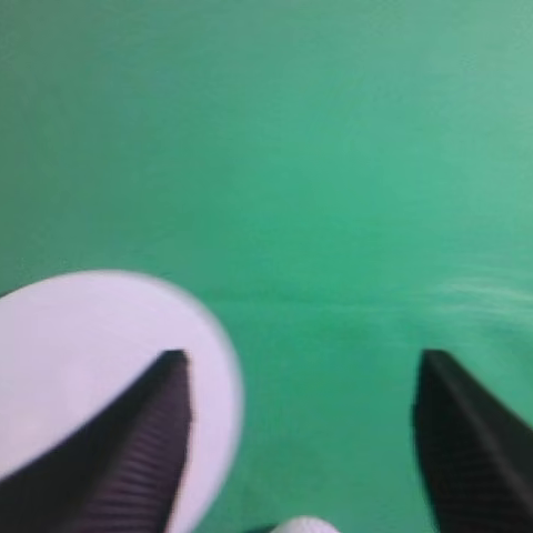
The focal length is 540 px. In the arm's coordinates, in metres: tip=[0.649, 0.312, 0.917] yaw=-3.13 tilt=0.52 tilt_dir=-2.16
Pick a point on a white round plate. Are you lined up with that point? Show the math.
White round plate: pixel (43, 358)
Spot straight below the gripper: (225, 338)
Error right in the picture ≈ -0.066 m
Error up in the picture ≈ -0.003 m
Picture right, in the arm's axes = (cos(yaw), sin(yaw)) = (cos(-3.13), sin(-3.13)) = (-1.000, -0.012)
Picture up, in the arm's axes = (-sin(yaw), cos(yaw)) = (0.012, -1.000)
Move = error right * picture right + error up * picture up = -0.066 * (-1.000, -0.012) + (-0.003) * (0.012, -1.000) = (0.066, 0.004) m
New position = tip + move = (0.649, 0.312) + (0.066, 0.004) = (0.715, 0.316) m
Distance to move = sqrt(0.066^2 + 0.004^2) = 0.066 m
Lined up (within 0.02 m)? 0.066 >= 0.02, so no
